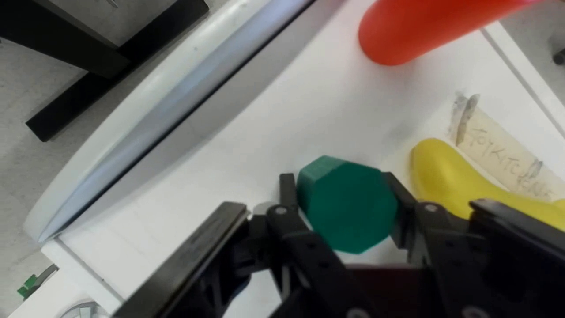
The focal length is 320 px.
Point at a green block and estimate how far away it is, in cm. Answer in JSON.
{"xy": [352, 207], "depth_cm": 14.2}
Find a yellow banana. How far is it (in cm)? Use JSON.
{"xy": [459, 181], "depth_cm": 15.8}
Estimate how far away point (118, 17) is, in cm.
95.1
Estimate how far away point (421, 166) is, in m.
0.169
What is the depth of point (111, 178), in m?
0.158
